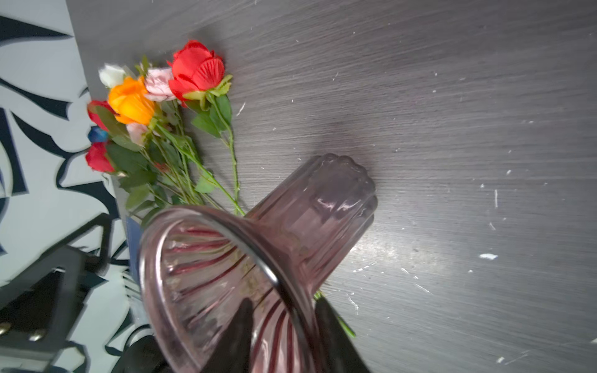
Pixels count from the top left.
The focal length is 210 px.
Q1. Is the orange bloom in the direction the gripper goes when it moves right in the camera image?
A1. No

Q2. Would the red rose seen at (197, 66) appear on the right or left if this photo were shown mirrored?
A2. Right

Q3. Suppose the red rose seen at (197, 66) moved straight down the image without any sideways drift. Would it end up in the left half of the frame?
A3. Yes

